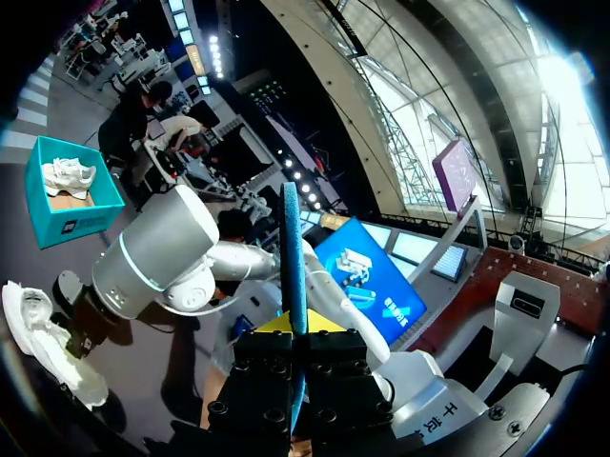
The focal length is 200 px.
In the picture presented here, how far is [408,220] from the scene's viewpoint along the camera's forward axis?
533.5 centimetres

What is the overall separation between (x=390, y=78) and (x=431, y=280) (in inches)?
210.97

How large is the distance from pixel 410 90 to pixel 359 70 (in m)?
1.646

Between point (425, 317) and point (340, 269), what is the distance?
1.519 metres

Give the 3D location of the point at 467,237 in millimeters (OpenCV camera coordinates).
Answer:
(3181, 82, 2948)

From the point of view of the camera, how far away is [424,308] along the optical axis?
141.4cm

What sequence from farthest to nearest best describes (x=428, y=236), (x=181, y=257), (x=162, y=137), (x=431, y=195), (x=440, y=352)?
(x=431, y=195) > (x=428, y=236) > (x=162, y=137) > (x=440, y=352) > (x=181, y=257)

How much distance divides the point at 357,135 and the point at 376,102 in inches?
51.96

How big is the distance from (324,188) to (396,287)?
216.82 inches

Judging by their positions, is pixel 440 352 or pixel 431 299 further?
pixel 431 299

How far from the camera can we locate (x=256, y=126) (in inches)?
226.24

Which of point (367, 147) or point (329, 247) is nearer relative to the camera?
point (329, 247)

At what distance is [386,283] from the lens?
148.4 cm

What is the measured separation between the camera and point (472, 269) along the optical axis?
77.73 inches

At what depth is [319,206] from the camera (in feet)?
22.183

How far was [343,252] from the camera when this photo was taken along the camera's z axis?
5.069 feet

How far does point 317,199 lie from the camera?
671.2 cm

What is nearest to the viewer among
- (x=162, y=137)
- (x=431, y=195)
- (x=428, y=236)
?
(x=162, y=137)

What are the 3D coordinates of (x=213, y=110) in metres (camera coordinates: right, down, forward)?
(-2.962, -4.074, 5.330)

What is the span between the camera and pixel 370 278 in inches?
59.03

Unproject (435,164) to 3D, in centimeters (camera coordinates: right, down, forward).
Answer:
(127.7, -67.0, 156.6)

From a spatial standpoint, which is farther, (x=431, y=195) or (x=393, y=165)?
(x=393, y=165)

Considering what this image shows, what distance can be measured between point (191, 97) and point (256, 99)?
96.29 inches
